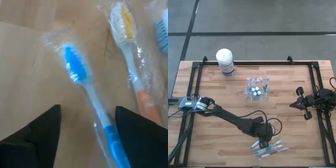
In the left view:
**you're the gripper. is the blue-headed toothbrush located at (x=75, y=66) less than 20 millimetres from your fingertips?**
No

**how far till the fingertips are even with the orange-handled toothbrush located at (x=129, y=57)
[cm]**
Roughly 1.1 centimetres

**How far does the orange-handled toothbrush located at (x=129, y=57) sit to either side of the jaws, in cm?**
2.9 centimetres to the right

